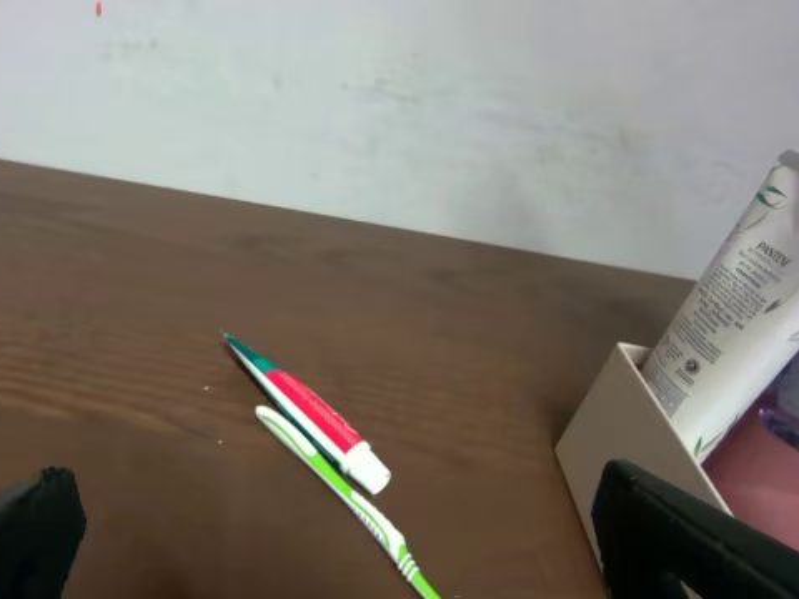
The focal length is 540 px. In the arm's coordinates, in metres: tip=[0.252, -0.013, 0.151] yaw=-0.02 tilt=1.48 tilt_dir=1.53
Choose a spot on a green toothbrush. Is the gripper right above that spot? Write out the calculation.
Green toothbrush: pixel (390, 538)
Where the gripper would land: below the picture
Gap right in the picture ≈ 0.068 m
Gap up in the picture ≈ 0.106 m
Picture right, in the arm's axes = (cos(yaw), sin(yaw)) = (cos(-0.02), sin(-0.02)) = (1.000, -0.020)
Picture up, in the arm's axes = (-sin(yaw), cos(yaw)) = (0.020, 1.000)
Move = gap right × picture right + gap up × picture up = 0.068 × (1.000, -0.020) + 0.106 × (0.020, 1.000) = (0.070, 0.105) m
Target = tip + move = (0.252, -0.013) + (0.070, 0.105) = (0.322, 0.092) m
Length of the move = √(0.070² + 0.105²) = 0.126 m
Lined up (within 0.02 m)? 0.126 ≥ 0.02, so no
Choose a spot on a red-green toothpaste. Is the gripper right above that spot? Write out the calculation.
Red-green toothpaste: pixel (330, 433)
Where the gripper would land: below the picture
Gap right in the picture ≈ 0.035 m
Gap up in the picture ≈ 0.164 m
Picture right, in the arm's axes = (cos(yaw), sin(yaw)) = (cos(-0.02), sin(-0.02)) = (1.000, -0.020)
Picture up, in the arm's axes = (-sin(yaw), cos(yaw)) = (0.020, 1.000)
Move = gap right × picture right + gap up × picture up = 0.035 × (1.000, -0.020) + 0.164 × (0.020, 1.000) = (0.038, 0.163) m
Target = tip + move = (0.252, -0.013) + (0.038, 0.163) = (0.290, 0.150) m
Length of the move = √(0.038² + 0.163²) = 0.167 m
Lined up (within 0.02 m)? 0.167 ≥ 0.02, so no
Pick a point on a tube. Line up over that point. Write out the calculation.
Tube: pixel (774, 285)
Where the gripper would land: below the picture
Gap right in the picture ≈ 0.212 m
Gap up in the picture ≈ 0.152 m
Picture right, in the arm's axes = (cos(yaw), sin(yaw)) = (cos(-0.02), sin(-0.02)) = (1.000, -0.020)
Picture up, in the arm's axes = (-sin(yaw), cos(yaw)) = (0.020, 1.000)
Move = gap right × picture right + gap up × picture up = 0.212 × (1.000, -0.020) + 0.152 × (0.020, 1.000) = (0.215, 0.148) m
Target = tip + move = (0.252, -0.013) + (0.215, 0.148) = (0.467, 0.135) m
Length of the move = √(0.215² + 0.148²) = 0.261 m
Lined up to begin with (within 0.02 m)? 0.261 ≥ 0.02, so no
